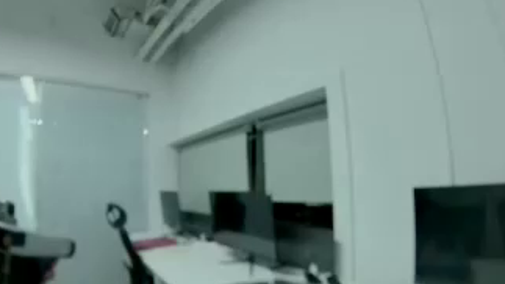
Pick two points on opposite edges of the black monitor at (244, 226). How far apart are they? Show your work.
Physical size ≈ 34.8 cm
Endpoints: (244, 192), (244, 252)
Apparent size = 252 − 192 = 60 px
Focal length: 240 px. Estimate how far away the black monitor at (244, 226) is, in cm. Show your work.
Depth = focal length × physical size ÷ apparent size = 240 × 34.8 ÷ 60 = 139.2 cm
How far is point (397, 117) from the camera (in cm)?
99.2
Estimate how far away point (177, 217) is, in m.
1.998
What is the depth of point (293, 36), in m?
1.430
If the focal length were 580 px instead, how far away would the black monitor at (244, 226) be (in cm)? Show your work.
Depth = focal length × physical size ÷ apparent size = 580 × 34.8 ÷ 60 = 336.4 cm
